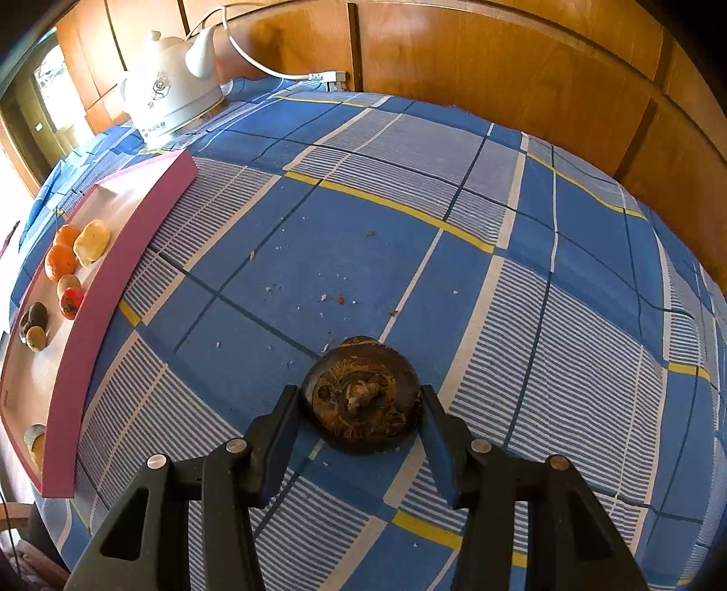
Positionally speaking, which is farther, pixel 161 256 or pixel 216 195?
pixel 216 195

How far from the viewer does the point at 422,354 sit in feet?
0.432

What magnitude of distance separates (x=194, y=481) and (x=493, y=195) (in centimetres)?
23.9

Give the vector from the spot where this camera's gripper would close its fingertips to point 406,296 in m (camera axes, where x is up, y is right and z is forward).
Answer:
(0.048, 0.025, 0.017)

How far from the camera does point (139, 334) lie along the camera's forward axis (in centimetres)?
13.8

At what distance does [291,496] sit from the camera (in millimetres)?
102

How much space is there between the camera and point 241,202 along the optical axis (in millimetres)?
187

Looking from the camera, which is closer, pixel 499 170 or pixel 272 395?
pixel 272 395

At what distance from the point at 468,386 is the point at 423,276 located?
64 mm

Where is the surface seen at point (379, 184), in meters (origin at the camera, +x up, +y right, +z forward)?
(0.097, 0.016, 0.187)

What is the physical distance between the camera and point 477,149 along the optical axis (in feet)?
0.689

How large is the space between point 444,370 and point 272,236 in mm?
130

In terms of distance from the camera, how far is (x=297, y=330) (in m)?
0.139

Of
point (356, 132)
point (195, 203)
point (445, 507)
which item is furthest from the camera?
point (356, 132)

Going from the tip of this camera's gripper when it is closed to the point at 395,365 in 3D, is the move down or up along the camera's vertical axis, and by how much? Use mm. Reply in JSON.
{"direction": "up", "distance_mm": 18}

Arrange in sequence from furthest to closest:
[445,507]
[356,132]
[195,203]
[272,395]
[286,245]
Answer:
[356,132] > [195,203] > [286,245] > [272,395] > [445,507]

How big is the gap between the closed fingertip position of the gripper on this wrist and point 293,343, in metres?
0.041

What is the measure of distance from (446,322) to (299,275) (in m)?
0.084

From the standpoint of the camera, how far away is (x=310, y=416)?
0.105m

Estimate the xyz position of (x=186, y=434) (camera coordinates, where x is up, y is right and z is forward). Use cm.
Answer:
(-5.9, -8.7, 11.3)

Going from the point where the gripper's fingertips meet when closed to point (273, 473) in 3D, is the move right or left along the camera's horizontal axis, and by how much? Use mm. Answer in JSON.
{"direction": "left", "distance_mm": 26}

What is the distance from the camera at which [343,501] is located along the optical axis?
101mm

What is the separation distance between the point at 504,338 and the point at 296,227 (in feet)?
0.463

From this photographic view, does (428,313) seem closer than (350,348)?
No

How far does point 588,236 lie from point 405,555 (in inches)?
9.79

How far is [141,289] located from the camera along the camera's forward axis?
154 mm

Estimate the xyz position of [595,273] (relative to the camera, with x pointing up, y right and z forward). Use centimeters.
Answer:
(3.2, 17.2, 14.7)
